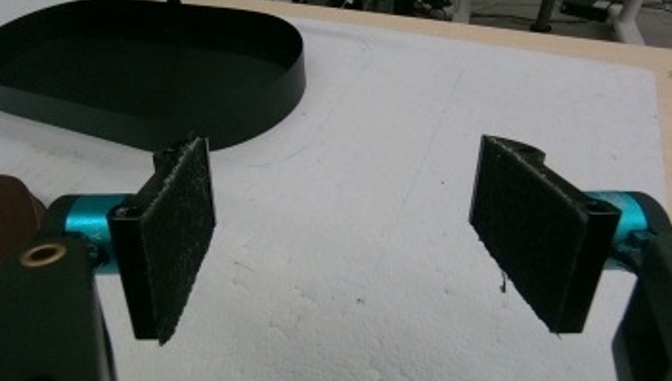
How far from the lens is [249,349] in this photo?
174mm

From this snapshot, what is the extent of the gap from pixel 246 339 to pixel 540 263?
0.130 meters

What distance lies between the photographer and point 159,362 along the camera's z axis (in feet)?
0.559

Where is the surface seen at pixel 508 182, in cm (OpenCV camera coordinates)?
(3.9, -0.2, 9.8)

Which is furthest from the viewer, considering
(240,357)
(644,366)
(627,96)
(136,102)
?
(136,102)

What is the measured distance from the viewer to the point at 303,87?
303mm

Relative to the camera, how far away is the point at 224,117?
0.828 feet

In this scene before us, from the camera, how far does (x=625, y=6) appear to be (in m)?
1.588

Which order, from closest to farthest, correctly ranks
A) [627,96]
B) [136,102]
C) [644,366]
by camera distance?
1. [644,366]
2. [627,96]
3. [136,102]

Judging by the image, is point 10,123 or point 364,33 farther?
point 364,33

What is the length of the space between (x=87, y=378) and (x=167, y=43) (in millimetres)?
389

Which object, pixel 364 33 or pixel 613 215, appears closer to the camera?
pixel 613 215

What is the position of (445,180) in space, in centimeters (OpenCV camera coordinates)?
(6.1, -0.5, 23.9)

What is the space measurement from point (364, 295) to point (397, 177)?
0.260 ft

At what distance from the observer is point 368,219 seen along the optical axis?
0.221 m

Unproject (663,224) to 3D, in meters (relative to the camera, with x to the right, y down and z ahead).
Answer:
(0.062, 0.007, 0.083)

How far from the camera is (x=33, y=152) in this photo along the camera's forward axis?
275mm

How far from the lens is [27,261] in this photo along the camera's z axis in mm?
66

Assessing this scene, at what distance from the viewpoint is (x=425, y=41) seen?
0.357m

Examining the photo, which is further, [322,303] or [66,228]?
[322,303]

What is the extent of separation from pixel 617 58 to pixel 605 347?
0.262m

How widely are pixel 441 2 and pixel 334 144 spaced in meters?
1.855
